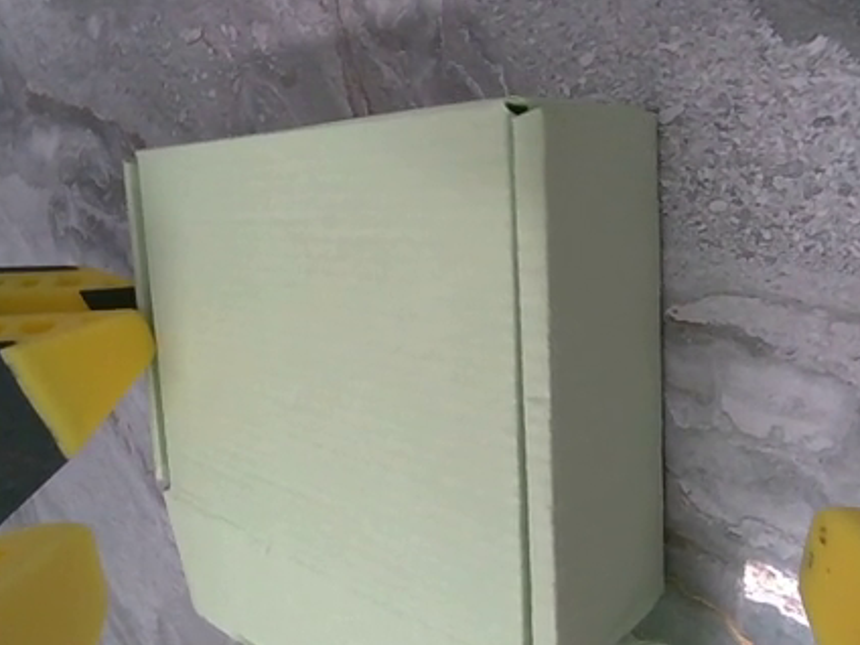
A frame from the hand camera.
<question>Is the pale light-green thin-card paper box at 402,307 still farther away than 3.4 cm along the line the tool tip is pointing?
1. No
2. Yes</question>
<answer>2</answer>
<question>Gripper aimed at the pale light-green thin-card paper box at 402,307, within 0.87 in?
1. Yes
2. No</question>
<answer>1</answer>
